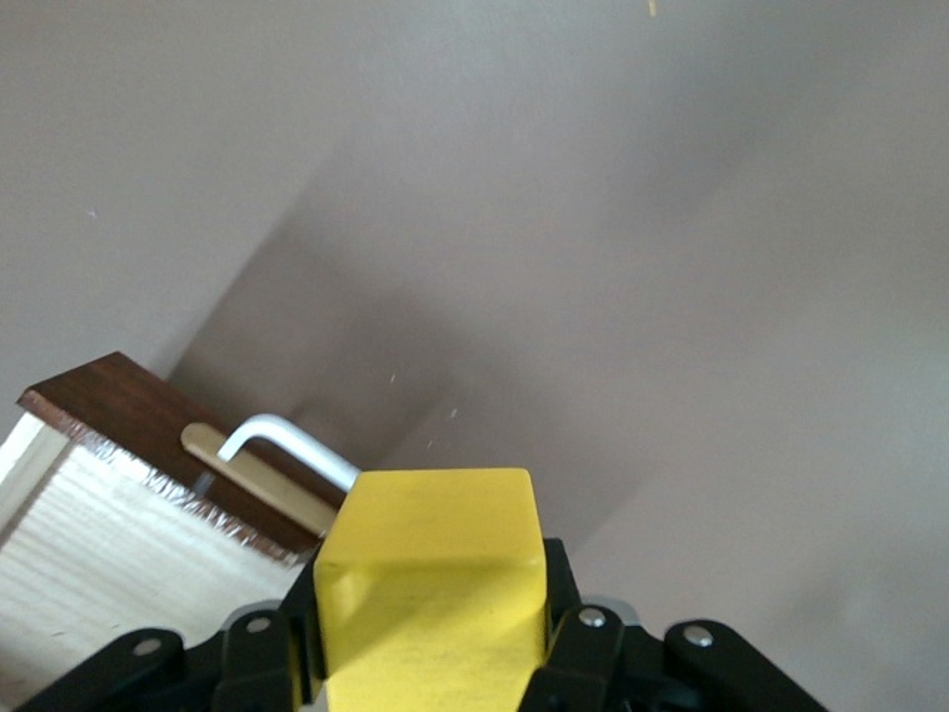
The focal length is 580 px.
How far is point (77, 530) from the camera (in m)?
0.329
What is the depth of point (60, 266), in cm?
40.0
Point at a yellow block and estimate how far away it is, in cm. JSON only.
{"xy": [433, 567], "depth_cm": 12.3}
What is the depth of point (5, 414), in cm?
42.5
